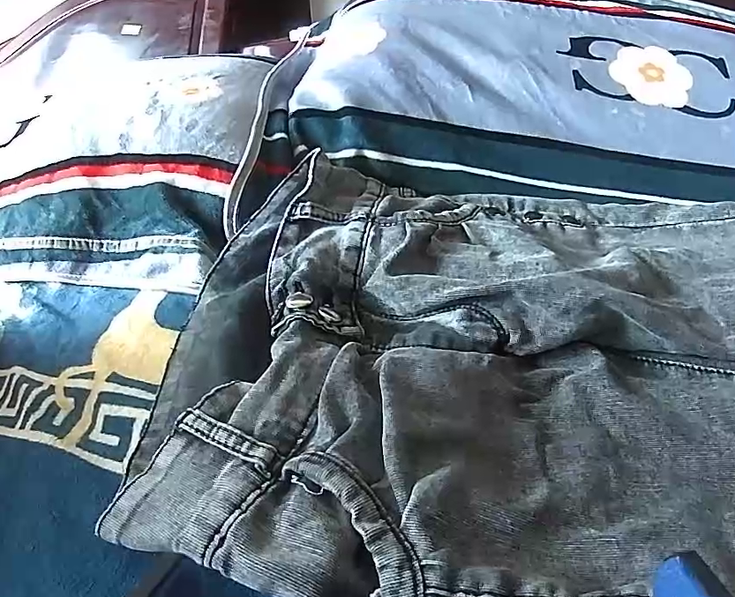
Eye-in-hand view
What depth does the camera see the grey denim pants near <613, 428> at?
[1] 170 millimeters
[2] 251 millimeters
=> 2
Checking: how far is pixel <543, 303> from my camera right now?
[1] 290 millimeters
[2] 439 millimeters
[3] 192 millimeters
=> 1
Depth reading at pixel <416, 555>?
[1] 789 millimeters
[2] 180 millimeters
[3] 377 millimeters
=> 2
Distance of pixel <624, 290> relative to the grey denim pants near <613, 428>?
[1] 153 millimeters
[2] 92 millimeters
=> 2
